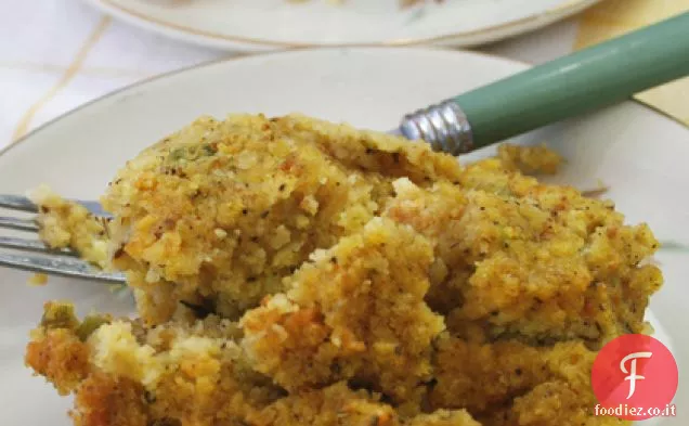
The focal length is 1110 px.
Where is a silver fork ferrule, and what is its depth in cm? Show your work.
Position in the image: (440, 128)
Edges: (402, 119), (471, 136)
Size in pixels = sqrt((471 - 402)**2 + (136 - 119)**2) = 71 px
True size ~ 1.8 cm
Distance from the camera = focal length * true size / size in pixels = 1110 * 1.8 / 71 = 28.1 cm
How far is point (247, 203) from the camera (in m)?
0.209
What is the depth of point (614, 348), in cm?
20.9
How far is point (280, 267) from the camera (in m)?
0.213
